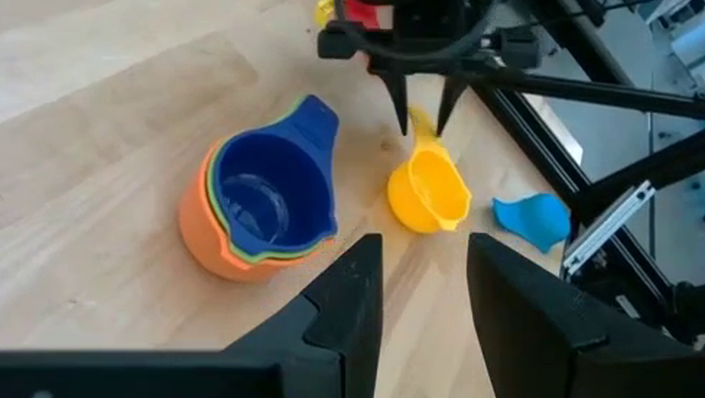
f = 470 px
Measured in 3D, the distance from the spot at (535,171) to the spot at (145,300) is 51.0 centimeters.
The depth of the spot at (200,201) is 25.5 centimeters.
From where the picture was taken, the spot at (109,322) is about 24.9 centimeters away.
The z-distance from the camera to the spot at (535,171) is 61.4 centimeters.
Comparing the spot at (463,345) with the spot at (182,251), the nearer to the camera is the spot at (182,251).
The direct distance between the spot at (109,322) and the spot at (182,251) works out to 5.4 centimeters.
